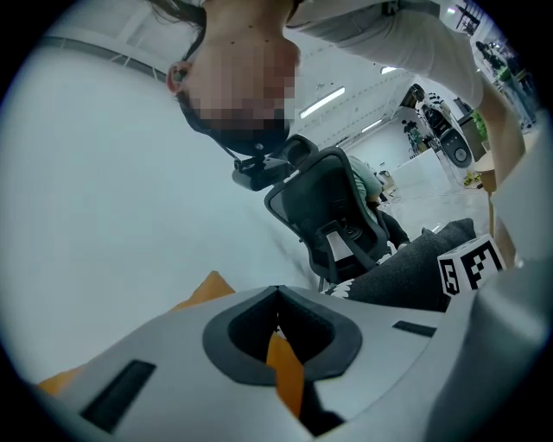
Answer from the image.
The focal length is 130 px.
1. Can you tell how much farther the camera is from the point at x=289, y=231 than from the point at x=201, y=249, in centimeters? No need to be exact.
about 92 cm
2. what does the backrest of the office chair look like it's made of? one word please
mesh
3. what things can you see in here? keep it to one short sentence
there's a person wearing a head-mounted device, an office chair, a cube with black and white markers, ceiling lights and part of a gripper.
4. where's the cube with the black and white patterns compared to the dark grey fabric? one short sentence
the patterned cube is right next to the dark grey fabric, on its right.
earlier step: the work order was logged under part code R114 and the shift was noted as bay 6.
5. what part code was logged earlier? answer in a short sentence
the part code logged earlier was R114.
